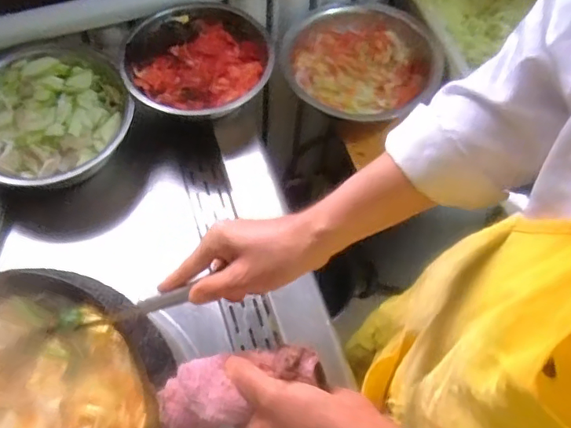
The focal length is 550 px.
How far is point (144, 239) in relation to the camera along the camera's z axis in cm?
83.2

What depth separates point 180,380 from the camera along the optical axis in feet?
1.61

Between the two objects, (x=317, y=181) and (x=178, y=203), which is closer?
(x=178, y=203)

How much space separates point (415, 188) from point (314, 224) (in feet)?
0.28

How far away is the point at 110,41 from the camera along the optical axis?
0.90m

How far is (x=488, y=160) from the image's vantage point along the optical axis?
0.44 meters

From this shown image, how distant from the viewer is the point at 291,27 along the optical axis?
39.53 inches

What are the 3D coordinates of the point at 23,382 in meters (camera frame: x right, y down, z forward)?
(-0.280, 0.180, 0.553)

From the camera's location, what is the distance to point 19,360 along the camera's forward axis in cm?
56.2

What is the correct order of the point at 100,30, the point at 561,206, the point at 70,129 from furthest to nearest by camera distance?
the point at 100,30 > the point at 70,129 > the point at 561,206

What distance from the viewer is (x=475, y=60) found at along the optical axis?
0.97 meters

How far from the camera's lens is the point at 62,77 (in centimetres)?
84.1

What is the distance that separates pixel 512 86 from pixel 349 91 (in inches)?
22.44

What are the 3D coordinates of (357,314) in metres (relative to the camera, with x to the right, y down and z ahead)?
(0.175, 0.249, 1.377)

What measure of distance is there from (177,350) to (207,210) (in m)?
0.23

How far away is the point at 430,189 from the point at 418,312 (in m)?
0.22

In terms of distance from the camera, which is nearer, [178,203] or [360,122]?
[178,203]

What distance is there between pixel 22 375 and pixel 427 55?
81.6 cm

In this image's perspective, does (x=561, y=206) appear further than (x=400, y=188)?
No

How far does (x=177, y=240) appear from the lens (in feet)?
2.75

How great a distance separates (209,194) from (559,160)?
56.0 cm

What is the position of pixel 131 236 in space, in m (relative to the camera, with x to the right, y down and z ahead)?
(-0.239, 0.035, 0.826)

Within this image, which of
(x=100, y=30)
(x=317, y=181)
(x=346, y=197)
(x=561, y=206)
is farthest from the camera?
(x=317, y=181)
